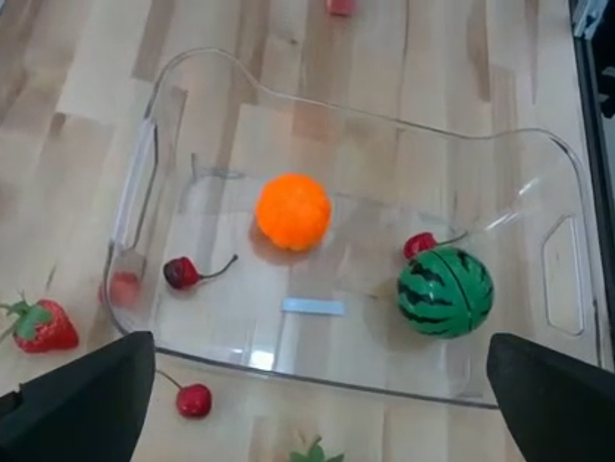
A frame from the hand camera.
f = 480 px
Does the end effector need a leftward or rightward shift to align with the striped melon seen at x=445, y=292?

right

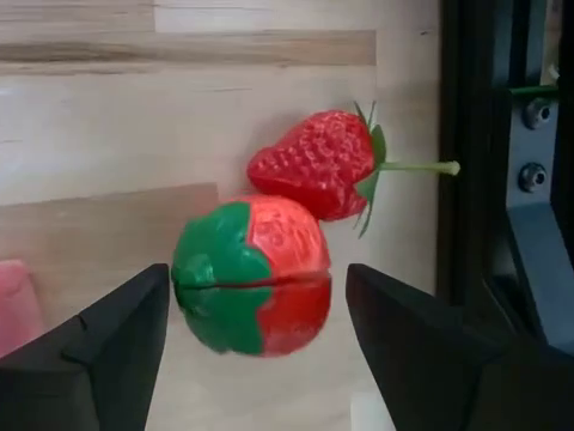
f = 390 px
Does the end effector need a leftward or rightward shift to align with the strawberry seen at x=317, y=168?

right

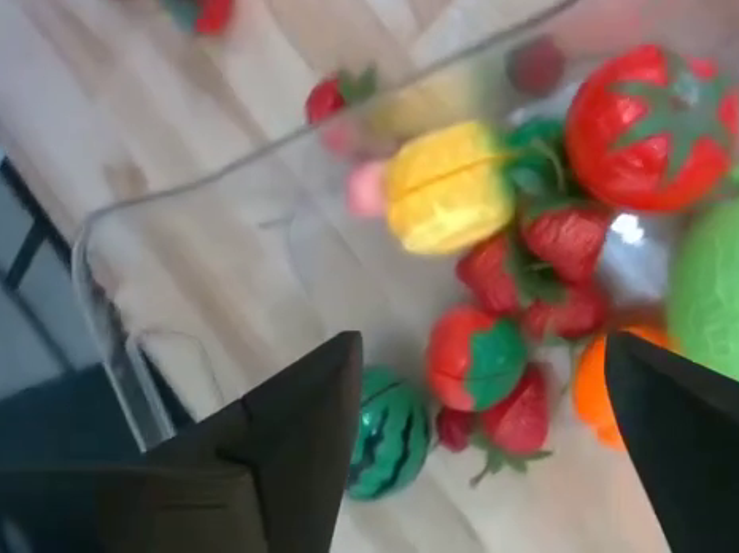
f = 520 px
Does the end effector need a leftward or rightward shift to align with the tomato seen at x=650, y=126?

right

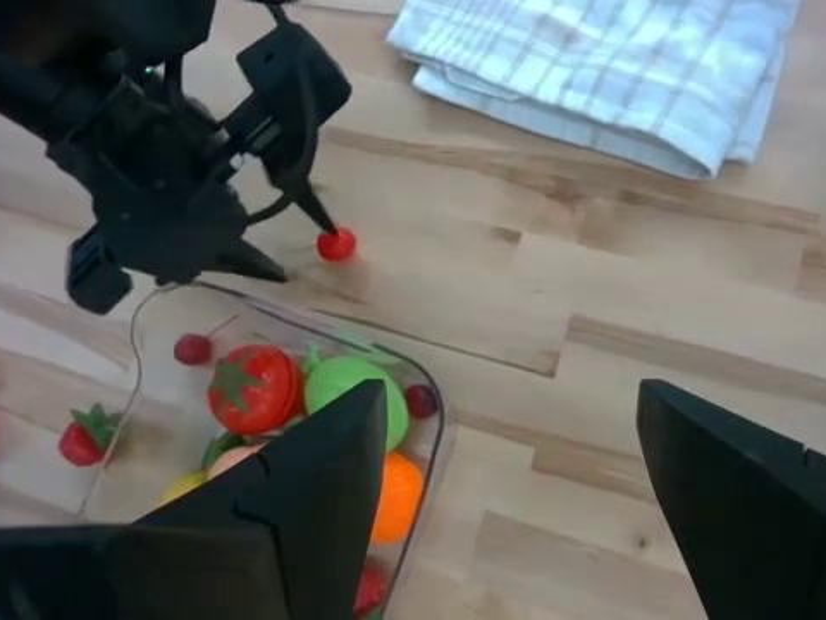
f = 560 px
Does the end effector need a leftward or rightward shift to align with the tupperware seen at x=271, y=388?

left

